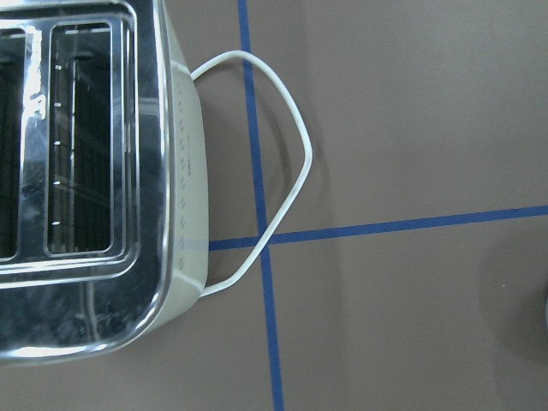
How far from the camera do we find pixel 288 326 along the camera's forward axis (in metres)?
0.398

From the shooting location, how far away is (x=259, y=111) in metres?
0.430

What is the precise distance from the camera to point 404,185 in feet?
1.380

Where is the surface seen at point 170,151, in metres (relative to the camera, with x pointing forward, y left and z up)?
(0.238, 0.062, 0.033)

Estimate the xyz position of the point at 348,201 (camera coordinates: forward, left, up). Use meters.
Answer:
(0.417, -0.079, 0.006)

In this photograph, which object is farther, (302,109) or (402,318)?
(302,109)

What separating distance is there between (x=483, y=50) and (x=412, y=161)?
156 millimetres

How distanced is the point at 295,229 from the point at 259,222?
3.9cm

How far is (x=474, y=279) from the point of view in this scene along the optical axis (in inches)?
16.05

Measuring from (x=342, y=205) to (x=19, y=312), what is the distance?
11.70 inches

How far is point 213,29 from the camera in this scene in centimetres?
44.2

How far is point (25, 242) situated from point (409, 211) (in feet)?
1.124

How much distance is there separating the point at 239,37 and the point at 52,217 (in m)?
0.300

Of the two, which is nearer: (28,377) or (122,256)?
(122,256)

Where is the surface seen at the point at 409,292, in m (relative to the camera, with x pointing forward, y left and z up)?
(0.405, -0.138, -0.087)

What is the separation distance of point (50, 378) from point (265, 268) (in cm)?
23.5

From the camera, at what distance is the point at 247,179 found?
1.375 ft

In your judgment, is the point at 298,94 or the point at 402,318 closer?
the point at 402,318

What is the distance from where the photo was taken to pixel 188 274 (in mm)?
287

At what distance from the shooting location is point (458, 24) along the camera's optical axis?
448 millimetres

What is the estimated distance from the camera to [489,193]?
0.421 metres
